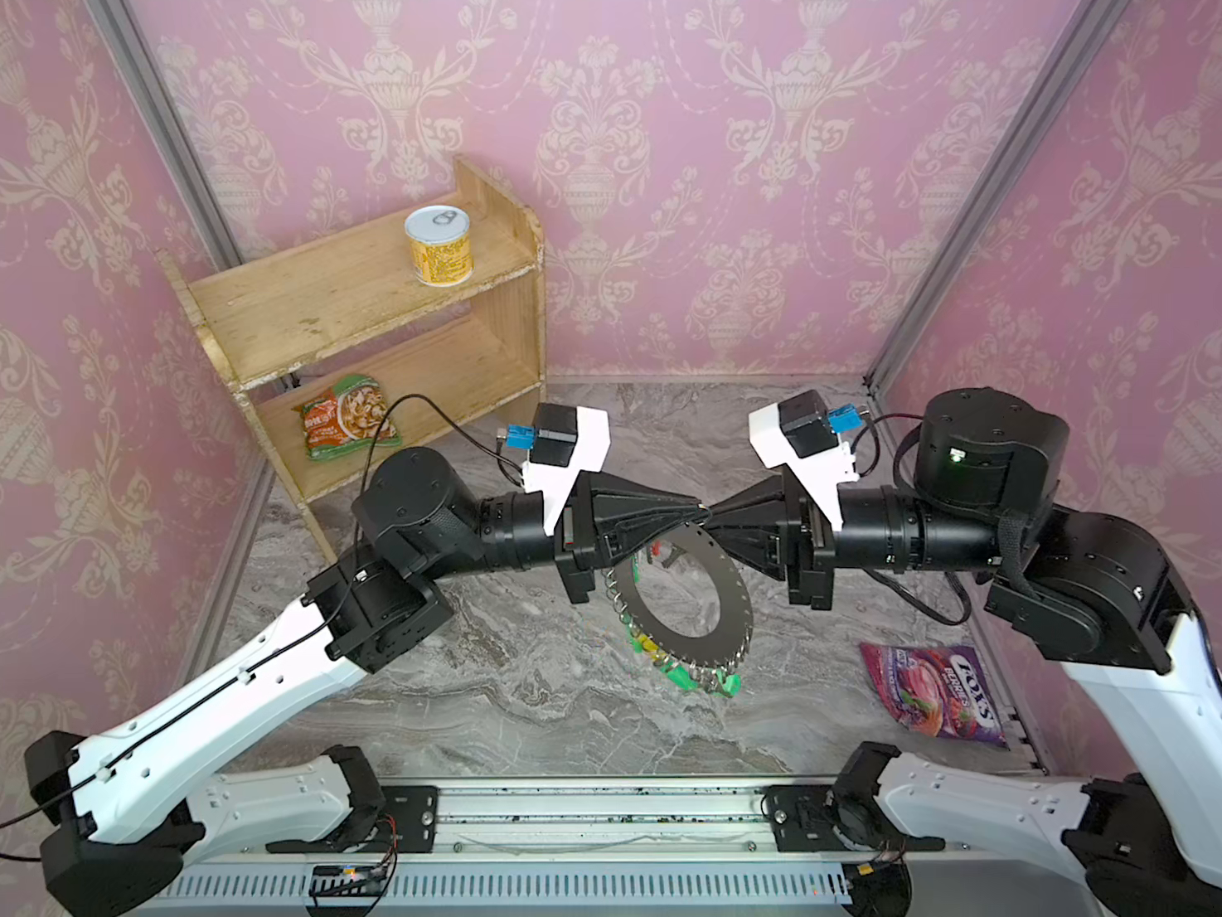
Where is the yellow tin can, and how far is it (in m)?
(440, 239), 0.704 m
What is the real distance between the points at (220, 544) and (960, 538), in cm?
104.9
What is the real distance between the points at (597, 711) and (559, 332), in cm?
67.3
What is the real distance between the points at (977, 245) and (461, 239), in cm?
84.9
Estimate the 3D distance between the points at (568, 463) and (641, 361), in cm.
88.4
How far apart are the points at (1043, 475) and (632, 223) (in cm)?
77.5
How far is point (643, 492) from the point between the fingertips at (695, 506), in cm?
4.0
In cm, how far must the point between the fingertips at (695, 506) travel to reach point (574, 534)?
9.6
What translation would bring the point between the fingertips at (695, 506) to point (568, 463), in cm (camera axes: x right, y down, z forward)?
-9.4, -3.3, -5.8
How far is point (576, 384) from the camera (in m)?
1.24
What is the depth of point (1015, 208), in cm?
92.4
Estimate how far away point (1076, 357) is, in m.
0.81
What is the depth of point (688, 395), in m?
1.22
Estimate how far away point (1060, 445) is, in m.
0.34
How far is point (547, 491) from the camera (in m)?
0.45
